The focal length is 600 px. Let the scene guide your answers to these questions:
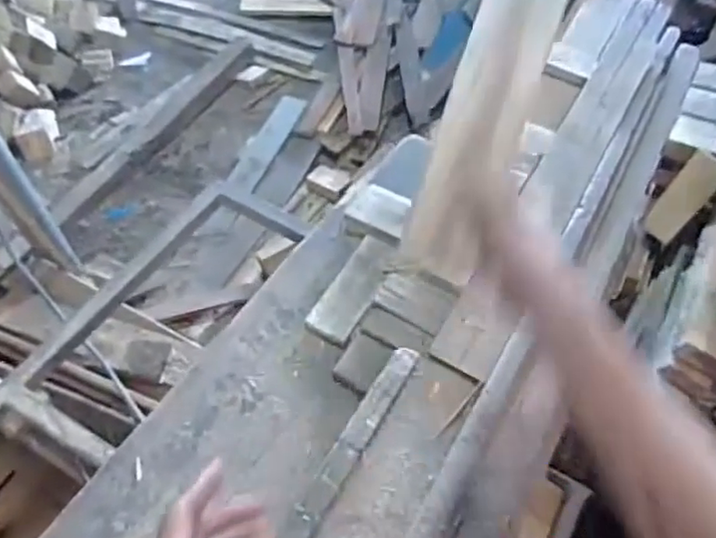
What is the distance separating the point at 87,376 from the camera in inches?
44.23

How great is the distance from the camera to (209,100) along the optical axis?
7.931ft

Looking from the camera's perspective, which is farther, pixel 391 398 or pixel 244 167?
pixel 244 167

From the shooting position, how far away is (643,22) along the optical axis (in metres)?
1.39

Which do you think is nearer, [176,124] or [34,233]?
[34,233]

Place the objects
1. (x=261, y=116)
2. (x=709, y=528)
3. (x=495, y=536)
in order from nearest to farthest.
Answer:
(x=709, y=528) → (x=495, y=536) → (x=261, y=116)

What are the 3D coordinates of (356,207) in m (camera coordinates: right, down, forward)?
(-0.003, -0.104, 1.058)

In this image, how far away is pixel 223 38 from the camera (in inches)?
100.85

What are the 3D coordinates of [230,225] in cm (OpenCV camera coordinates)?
(-38.7, -12.7, 184.5)

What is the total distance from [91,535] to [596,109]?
1.11 m

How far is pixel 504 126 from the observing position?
54.3 cm

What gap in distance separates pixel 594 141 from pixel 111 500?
97.4 centimetres

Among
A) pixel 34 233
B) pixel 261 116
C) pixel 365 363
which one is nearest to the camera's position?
pixel 365 363

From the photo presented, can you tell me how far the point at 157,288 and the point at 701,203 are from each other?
4.580 feet

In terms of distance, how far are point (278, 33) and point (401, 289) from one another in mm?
2068

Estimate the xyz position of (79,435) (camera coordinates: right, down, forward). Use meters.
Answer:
(-0.382, 0.228, 0.813)

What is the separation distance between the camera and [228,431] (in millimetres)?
811

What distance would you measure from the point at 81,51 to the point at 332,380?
2186 mm

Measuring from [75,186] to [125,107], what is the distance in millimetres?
473

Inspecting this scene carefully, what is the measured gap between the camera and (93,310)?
950 mm

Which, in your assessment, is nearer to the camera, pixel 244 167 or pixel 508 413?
pixel 508 413

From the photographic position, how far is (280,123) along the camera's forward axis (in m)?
2.30

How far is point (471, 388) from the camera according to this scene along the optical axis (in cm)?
81.5
